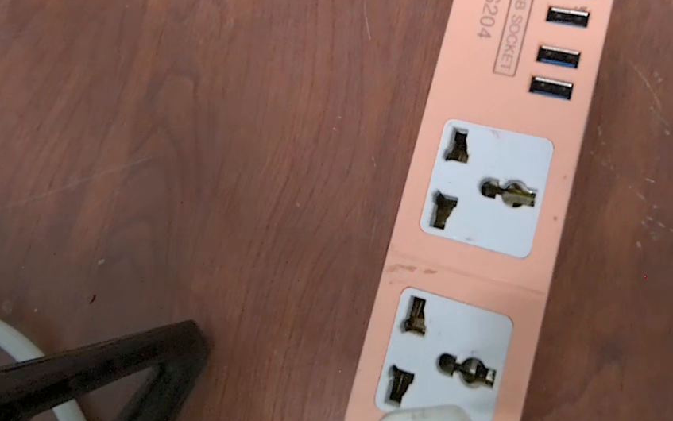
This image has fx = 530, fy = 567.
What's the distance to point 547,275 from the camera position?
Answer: Roughly 0.170 m
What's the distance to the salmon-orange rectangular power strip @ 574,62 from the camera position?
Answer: Roughly 0.176 m
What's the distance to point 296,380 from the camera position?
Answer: Roughly 0.201 m
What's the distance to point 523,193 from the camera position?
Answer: Roughly 0.177 m
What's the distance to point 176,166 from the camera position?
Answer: Roughly 0.239 m
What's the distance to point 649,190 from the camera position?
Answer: Roughly 0.165 m
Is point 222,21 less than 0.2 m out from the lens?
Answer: No
